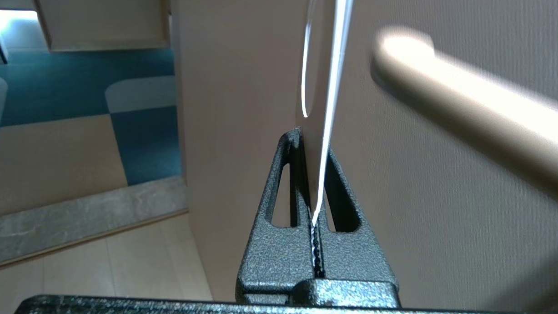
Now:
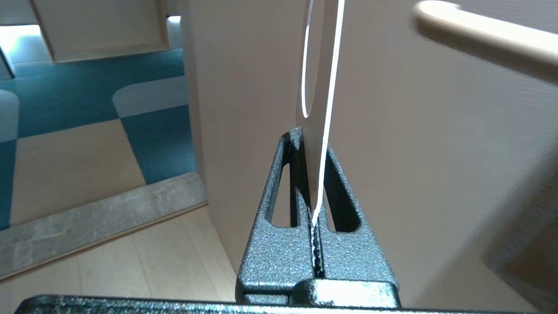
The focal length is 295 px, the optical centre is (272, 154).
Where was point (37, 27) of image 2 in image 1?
[35, 13]
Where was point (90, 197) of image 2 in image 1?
[67, 195]
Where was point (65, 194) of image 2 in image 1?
[41, 189]
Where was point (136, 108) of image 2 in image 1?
[128, 104]
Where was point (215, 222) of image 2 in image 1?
[194, 232]
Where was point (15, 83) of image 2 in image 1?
[7, 69]
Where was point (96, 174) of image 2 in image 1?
[77, 171]
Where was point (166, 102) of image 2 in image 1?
[160, 100]
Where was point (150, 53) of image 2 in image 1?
[149, 49]
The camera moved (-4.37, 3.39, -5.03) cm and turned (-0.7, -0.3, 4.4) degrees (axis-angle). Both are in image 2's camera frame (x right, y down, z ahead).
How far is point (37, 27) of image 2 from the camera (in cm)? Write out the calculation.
Match in image 1: (35, 13)
Lens distortion: small
With the camera's turn undone = (35, 13) rotated by (0.7, 0.3, -4.4) degrees = (26, 28)
Parallax in x = 26 − 37 = -11 px
Pixels from centre = 26 − 272 = -246 px
Depth = (focal length × move right − pixels from centre × move ahead) / parallax = (295 × (-4.37) − (-246) × (-5.03)) / (-11) = (-1289.15 − 1237.38) / (-11) = -2526.53 / (-11) = 229.7 cm
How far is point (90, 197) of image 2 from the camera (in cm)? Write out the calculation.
Match in image 1: (67, 195)
Lens distortion: small
With the camera's turn undone = (67, 195) rotated by (0.7, 0.3, -4.4) degrees = (73, 207)
Parallax in x = 73 − 90 = -17 px
Pixels from centre = 73 − 272 = -199 px
Depth = (focal length × move right − pixels from centre × move ahead) / parallax = (295 × (-4.37) − (-199) × (-5.03)) / (-17) = (-1289.15 − 1000.97) / (-17) = -2290.12 / (-17) = 134.7 cm
